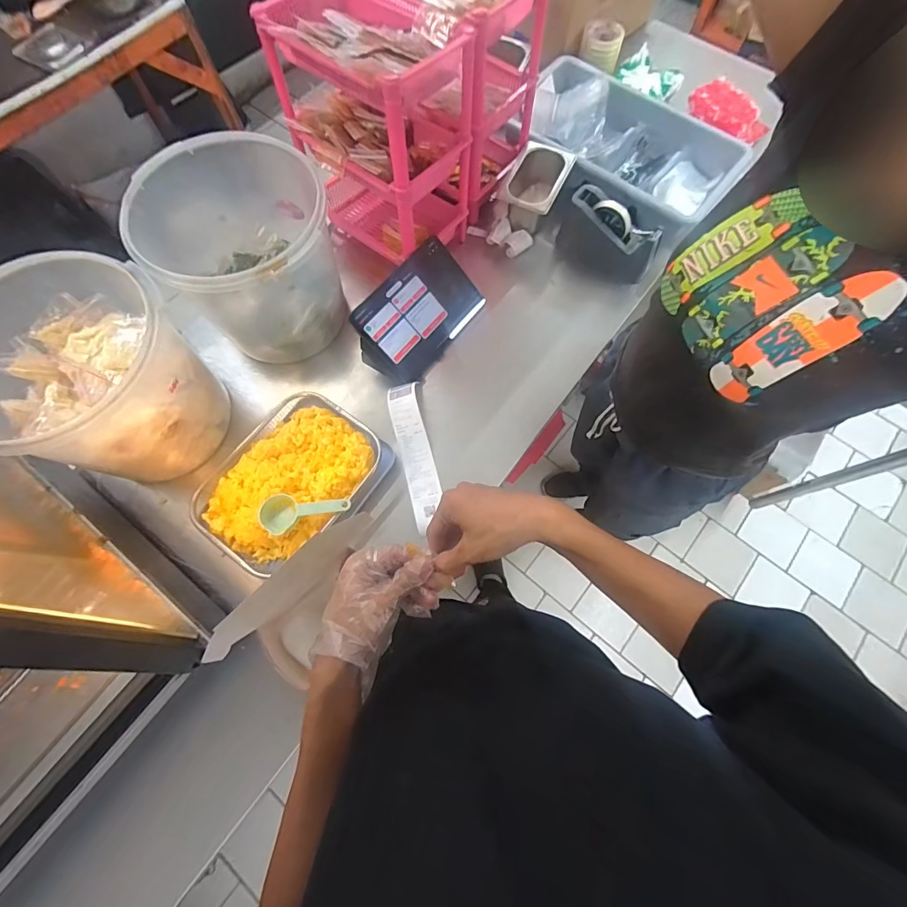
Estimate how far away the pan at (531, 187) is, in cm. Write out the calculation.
Edge pixels: (561, 148), (514, 229)
True span: about 19.5 cm
Span in pixels = sqrt((561 - 514)^2 + (229 - 148)^2) = 94 px
Focal length: about 420 px
Depth = focal length * true span / span in pixels = 420 * 19.5 / 94 = 87.1 cm
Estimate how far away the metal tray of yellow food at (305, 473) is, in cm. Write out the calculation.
Edge pixels: (354, 418), (229, 557)
True span: about 31.7 cm
Span in pixels = sqrt((354 - 229)^2 + (557 - 418)^2) = 187 px
Depth = focal length * true span / span in pixels = 420 * 31.7 / 187 = 71.2 cm
